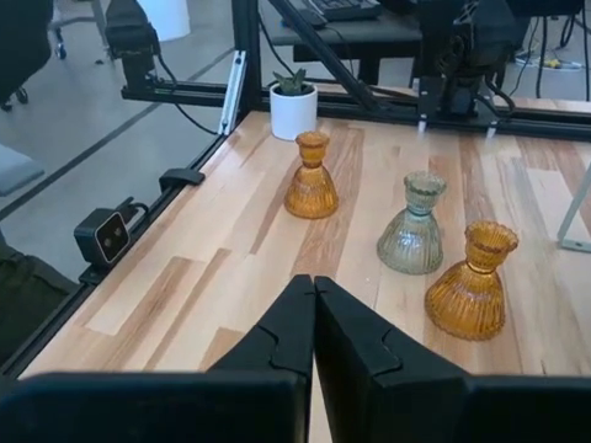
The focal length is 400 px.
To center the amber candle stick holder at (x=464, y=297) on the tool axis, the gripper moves 148 mm to the right and 119 mm down.
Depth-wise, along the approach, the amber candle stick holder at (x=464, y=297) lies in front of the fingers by 197 mm.
